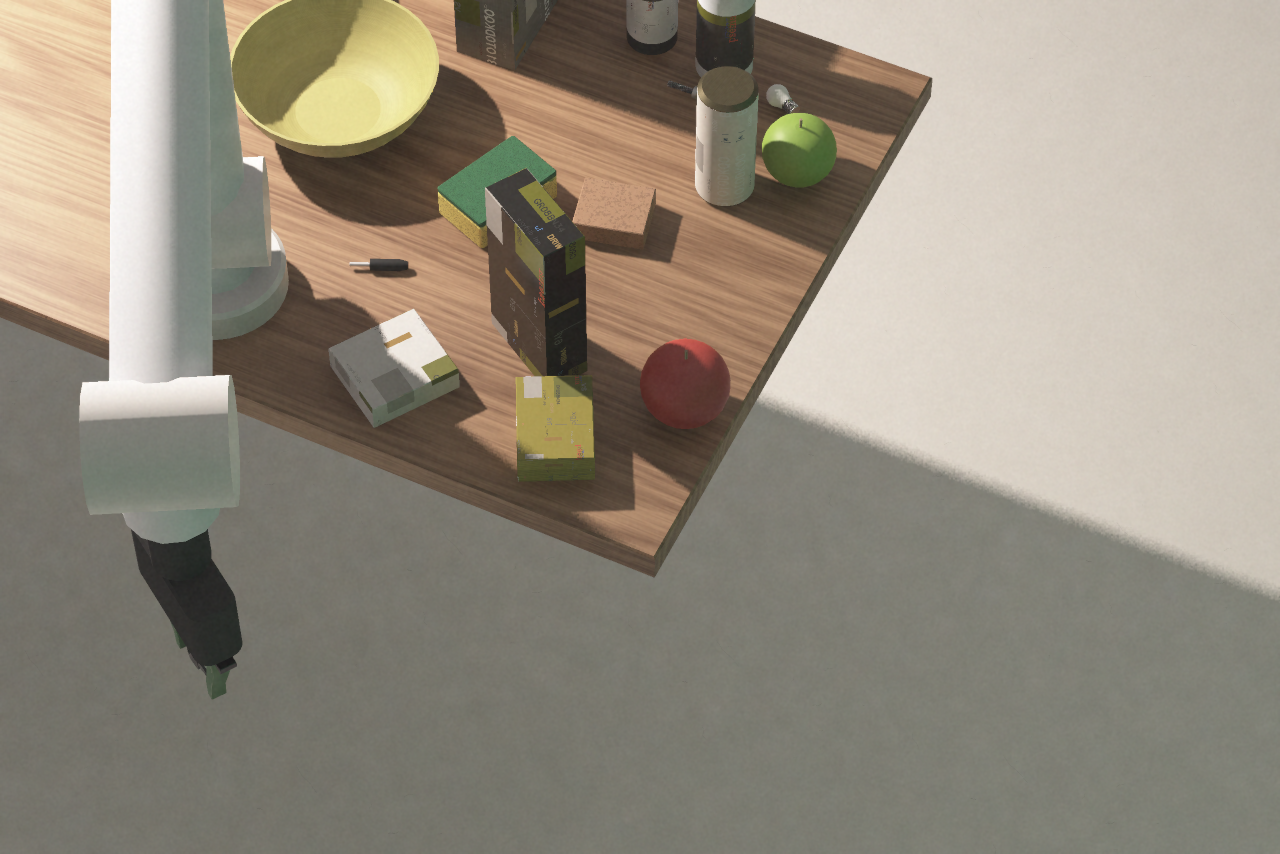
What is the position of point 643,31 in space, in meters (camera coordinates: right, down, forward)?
(0.003, -0.362, 3.158)

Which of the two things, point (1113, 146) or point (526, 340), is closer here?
point (526, 340)

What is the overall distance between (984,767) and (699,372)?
911 mm

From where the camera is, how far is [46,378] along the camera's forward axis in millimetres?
3936

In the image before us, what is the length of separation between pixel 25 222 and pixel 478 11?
44.8cm

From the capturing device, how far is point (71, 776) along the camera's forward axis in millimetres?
3623

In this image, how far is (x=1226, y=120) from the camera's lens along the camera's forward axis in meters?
4.172

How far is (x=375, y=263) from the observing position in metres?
3.021

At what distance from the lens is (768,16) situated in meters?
4.273

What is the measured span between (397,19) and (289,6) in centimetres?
9.9

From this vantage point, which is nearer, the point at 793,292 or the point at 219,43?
the point at 219,43

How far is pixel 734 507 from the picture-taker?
383.1 cm

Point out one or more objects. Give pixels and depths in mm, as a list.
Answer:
- box (555, 428): 2888 mm
- can (726, 136): 2993 mm

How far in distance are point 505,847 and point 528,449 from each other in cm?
81.5

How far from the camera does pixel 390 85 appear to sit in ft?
10.328

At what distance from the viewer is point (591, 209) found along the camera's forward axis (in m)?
3.043

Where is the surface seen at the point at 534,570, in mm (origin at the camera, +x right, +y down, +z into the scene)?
(-115, 157, 3780)

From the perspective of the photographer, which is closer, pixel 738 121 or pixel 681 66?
pixel 738 121
